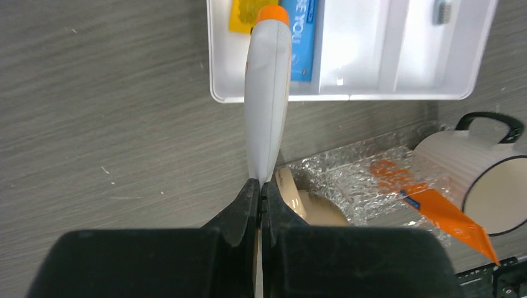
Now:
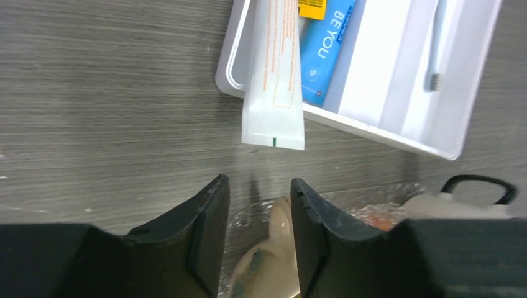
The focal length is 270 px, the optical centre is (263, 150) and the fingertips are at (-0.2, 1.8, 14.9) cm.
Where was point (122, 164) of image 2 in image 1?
[172, 162]
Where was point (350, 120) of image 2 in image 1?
[331, 96]
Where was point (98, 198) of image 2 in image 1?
[165, 185]
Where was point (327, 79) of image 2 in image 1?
[309, 57]
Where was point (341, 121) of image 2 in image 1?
[323, 99]
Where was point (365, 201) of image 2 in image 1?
[375, 148]
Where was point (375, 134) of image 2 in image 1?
[360, 100]
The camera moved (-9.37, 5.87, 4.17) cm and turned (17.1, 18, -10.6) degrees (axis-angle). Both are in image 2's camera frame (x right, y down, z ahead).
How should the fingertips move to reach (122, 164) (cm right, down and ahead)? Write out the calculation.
Match in image 1: (172, 162)
Lens distortion: small
Without the rotation = (172, 162) rotated by (-17.1, -18, 10.6) degrees = (44, 226)
Shift in x = 44 - 122 = -78 px
Pixels from centre = 44 - 263 = -219 px
Depth = (focal length × move right - pixels from centre × move ahead) / shift = (270 × (-9.37) - (-219) × 4.17) / (-78) = (-2529.9 - (-913.23)) / (-78) = -1616.67 / (-78) = 20.7 cm
Right of the camera = (x - centre x) × depth / focal length = (122 - 263) × 20.7 / 270 = -10.8 cm
Down from the camera = (y - centre y) × depth / focal length = (164 - 150) × 20.7 / 270 = 1.1 cm
From the fingertips = (right, down, depth) - fingertips = (-10.8, 1.1, 20.7) - (-0.2, 1.8, 14.9) = (-10.6, -0.7, 5.8) cm
Between the fingers? no
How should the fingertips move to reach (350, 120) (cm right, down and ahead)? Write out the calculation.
Match in image 1: (331, 96)
Lens distortion: small
Without the rotation = (331, 96) rotated by (-17.1, -18, 10.6) degrees = (245, 183)
Shift in x = 245 - 350 = -105 px
Pixels from centre = 245 - 263 = -18 px
Depth = (focal length × move right - pixels from centre × move ahead) / shift = (270 × (-9.37) - (-18) × 4.17) / (-105) = (-2529.9 - (-75.06)) / (-105) = -2454.84 / (-105) = 23.4 cm
Right of the camera = (x - centre x) × depth / focal length = (350 - 263) × 23.4 / 270 = 7.5 cm
Down from the camera = (y - centre y) × depth / focal length = (120 - 150) × 23.4 / 270 = -2.6 cm
From the fingertips = (right, down, depth) - fingertips = (7.5, -2.6, 23.4) - (-0.2, 1.8, 14.9) = (7.7, -4.4, 8.5) cm
Between the fingers? no
